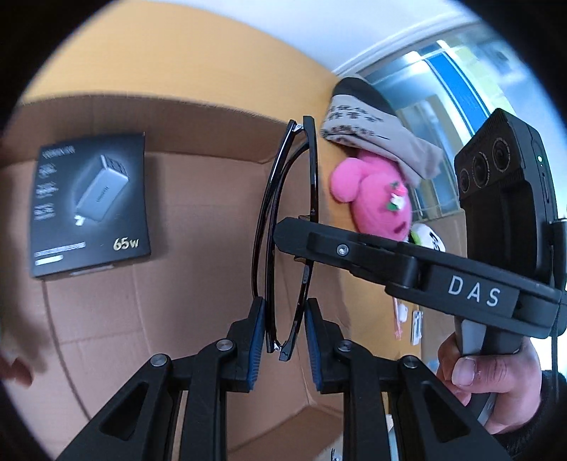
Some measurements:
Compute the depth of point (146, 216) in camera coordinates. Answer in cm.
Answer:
12.7 centimetres.
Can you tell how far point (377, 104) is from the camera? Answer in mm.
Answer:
454 millimetres.
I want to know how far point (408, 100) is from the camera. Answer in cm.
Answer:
54.5 centimetres.
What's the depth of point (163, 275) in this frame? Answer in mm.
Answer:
166 millimetres.
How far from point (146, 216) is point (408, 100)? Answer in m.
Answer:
0.827 metres.
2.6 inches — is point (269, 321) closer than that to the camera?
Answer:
No.
